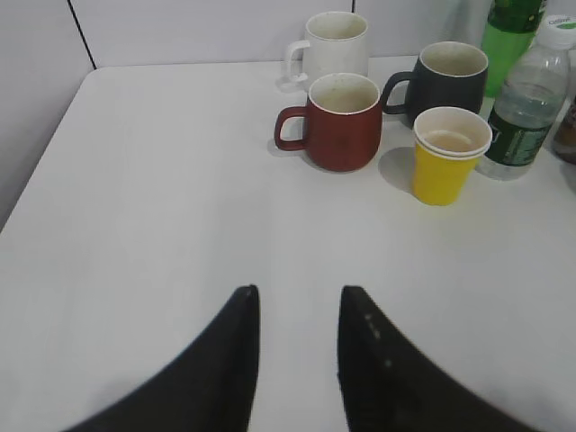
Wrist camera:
Q1. Of left or right, which half of the picture contains the bottle at <528, 103>?
[A] right [B] left
A1. [A]

Q2. Which side of centre would the bottle at <528, 103> appear on in a copy of this photo wrongly mirrored left-to-right twice, left or right?
[A] right [B] left
A2. [A]

Q3. In which direction, right or left, would the white cap at <556, 33> travel across the frame if it were brought toward the middle?
[A] left [B] right
A3. [A]

